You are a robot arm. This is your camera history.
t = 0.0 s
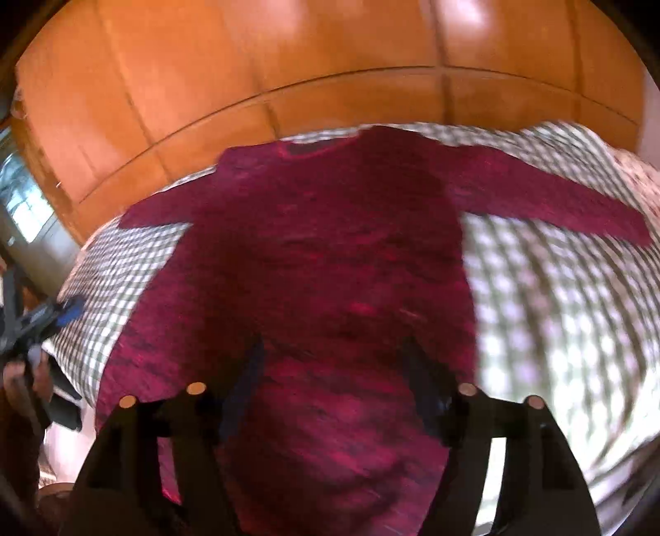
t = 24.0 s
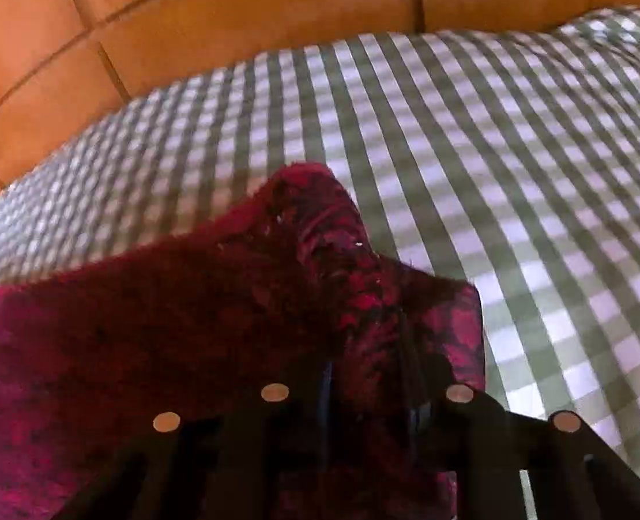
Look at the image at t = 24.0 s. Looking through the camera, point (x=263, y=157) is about 29.1 cm away.
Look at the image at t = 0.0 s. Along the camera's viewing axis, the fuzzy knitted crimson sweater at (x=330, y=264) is 24.6 cm out.
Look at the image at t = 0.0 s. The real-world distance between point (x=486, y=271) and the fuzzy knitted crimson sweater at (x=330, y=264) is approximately 15.8 cm.
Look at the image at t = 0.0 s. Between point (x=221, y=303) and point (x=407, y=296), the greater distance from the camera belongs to point (x=221, y=303).
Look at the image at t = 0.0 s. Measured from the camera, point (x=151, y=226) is 48.5 cm away.
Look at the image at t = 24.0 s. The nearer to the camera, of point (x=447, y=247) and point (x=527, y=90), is point (x=447, y=247).
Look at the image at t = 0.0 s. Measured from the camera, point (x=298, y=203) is 32.3 cm away.
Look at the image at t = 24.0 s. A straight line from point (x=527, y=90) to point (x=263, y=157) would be 24.7 cm long.
